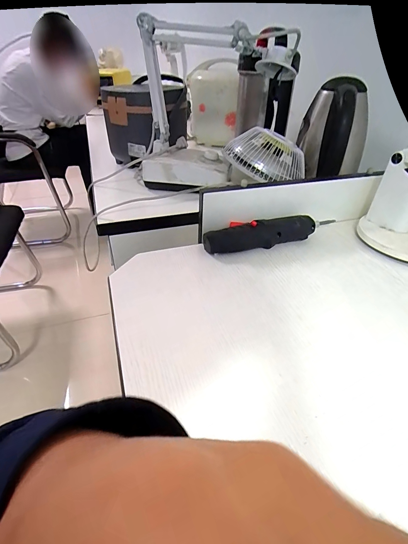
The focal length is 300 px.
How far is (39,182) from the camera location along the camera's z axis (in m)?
1.967

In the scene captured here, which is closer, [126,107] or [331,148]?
[331,148]

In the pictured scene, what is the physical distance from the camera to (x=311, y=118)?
2.180ft

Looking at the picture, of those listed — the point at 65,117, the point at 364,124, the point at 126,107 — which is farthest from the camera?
the point at 65,117

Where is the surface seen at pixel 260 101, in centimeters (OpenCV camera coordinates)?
(14.7, -44.3, 78.5)

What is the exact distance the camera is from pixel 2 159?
1853mm

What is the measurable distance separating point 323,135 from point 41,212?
243.4 cm

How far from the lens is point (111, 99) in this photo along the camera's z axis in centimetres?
74.3

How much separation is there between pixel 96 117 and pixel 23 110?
0.739 m

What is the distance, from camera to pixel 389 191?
0.514m

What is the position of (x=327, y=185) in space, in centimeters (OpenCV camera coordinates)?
(21.9, -15.4, 53.5)

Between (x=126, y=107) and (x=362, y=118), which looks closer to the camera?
(x=362, y=118)

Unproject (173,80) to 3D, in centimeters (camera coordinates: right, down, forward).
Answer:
(-7.9, -49.1, 77.6)

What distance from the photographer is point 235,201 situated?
508 millimetres

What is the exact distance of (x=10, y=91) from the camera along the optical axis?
1733 mm

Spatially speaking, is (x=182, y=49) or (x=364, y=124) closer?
(x=364, y=124)

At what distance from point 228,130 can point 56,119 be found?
150.9 cm

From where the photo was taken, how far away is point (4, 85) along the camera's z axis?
1727 millimetres

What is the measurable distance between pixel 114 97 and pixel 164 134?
0.184 m

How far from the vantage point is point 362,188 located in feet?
1.841

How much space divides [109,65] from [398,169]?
98.31 inches

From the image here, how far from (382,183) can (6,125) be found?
197.2 cm

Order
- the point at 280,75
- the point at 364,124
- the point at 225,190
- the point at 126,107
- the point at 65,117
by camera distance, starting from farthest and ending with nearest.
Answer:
the point at 65,117 → the point at 126,107 → the point at 364,124 → the point at 280,75 → the point at 225,190
